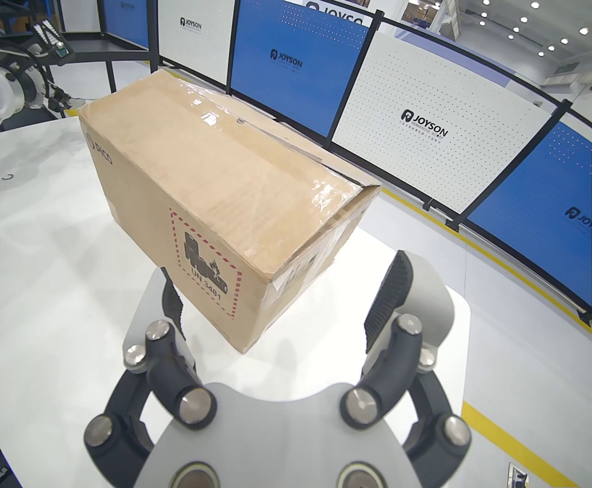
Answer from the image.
When the point at (287, 279) and the point at (330, 270) are compared by camera distance, the farther is the point at (330, 270).
The 3D distance between the point at (236, 50) and the point at (274, 250) comes to 310 centimeters.
Between the point at (298, 113) and the point at (127, 310), the one closer to the camera is the point at (127, 310).
